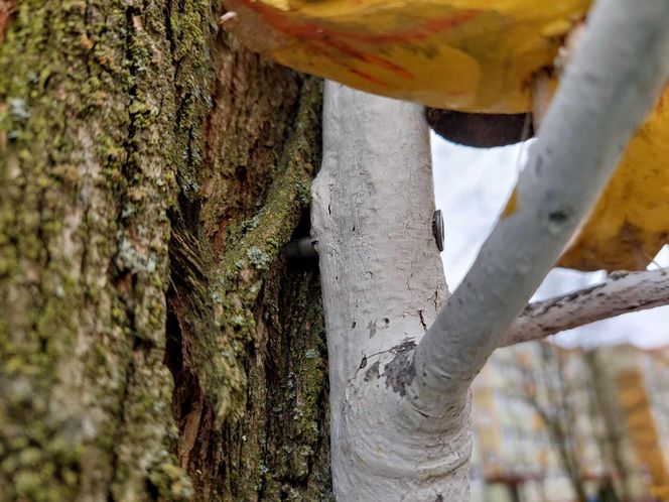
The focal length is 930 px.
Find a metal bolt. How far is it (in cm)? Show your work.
Position in the image: (438, 229)
Opposite edges: (436, 210), (439, 251)
Size in the image = √((439 - 436)² + (251 - 210)²) = 41 px
True size ≈ 2.0 cm
Distance = focal length · true size / size in the image = 930 · 2.0 / 41 = 45.4 cm
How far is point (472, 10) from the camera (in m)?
0.326
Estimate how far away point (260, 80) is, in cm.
50.2
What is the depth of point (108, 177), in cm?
35.4
